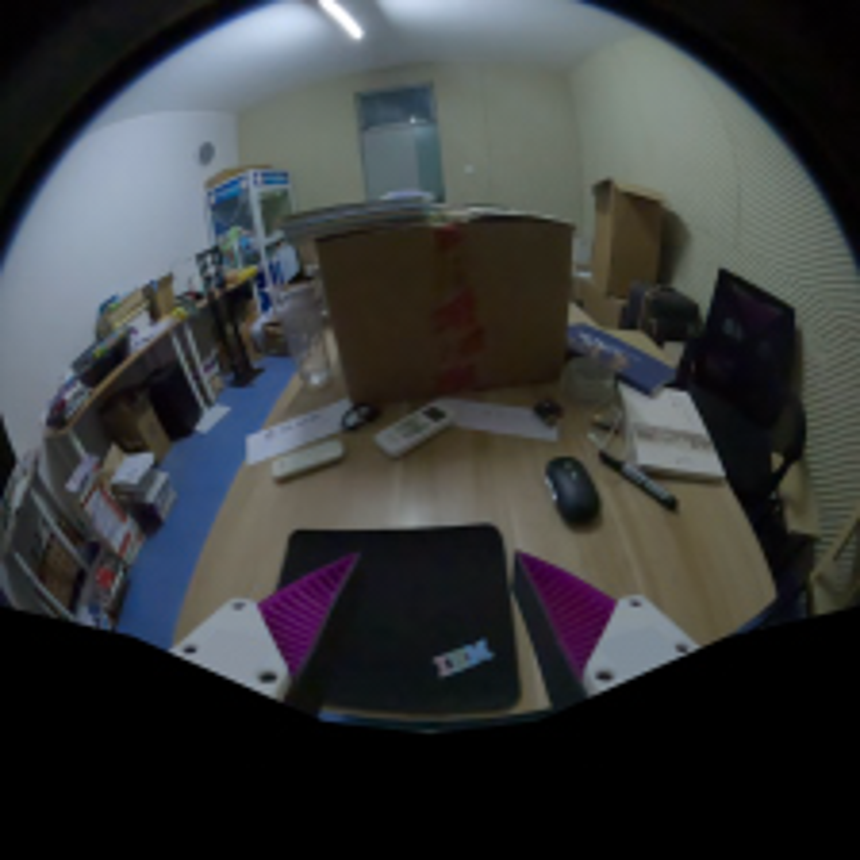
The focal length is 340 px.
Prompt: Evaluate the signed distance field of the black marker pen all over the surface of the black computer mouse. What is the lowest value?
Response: About 2.4 inches

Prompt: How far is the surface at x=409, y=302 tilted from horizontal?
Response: About 90°

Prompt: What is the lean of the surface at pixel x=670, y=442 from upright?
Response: About 89°

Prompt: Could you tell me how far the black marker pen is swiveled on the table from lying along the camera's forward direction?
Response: About 32°

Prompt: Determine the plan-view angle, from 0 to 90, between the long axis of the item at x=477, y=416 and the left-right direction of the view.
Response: About 19°

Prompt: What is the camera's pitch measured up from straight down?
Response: About 52°

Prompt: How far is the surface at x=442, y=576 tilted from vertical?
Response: About 88°

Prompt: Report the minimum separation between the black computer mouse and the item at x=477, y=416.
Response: About 3.4 inches

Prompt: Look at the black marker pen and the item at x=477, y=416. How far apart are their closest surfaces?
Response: About 3.1 inches

